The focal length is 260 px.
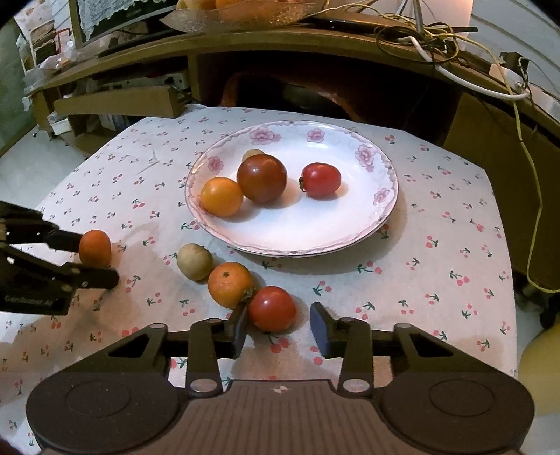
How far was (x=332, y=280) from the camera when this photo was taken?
0.187 metres

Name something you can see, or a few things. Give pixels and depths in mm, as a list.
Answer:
- pale fruit [194, 262]: 179 mm
- plate [350, 224]: 203 mm
- orange [230, 284]: 163 mm
- tomato [272, 308]: 140 mm

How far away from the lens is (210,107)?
377 millimetres

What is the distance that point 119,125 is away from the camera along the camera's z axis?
0.619m

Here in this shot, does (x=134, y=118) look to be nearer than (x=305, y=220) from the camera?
No

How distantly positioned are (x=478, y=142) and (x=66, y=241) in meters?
0.487

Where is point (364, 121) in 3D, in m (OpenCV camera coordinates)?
(0.126, -0.192, 0.352)

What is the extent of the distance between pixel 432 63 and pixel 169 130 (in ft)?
1.237

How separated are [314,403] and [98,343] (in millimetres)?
190

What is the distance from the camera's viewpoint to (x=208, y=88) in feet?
1.273

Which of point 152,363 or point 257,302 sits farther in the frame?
point 257,302

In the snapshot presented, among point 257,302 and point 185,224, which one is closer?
point 257,302

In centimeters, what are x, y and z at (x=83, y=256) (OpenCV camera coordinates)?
(-17.4, 0.9, 17.8)

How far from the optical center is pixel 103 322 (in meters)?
0.169

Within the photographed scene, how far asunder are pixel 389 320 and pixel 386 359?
0.030 meters

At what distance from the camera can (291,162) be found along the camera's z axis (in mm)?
263

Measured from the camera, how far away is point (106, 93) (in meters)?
0.404

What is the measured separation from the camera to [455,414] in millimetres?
38
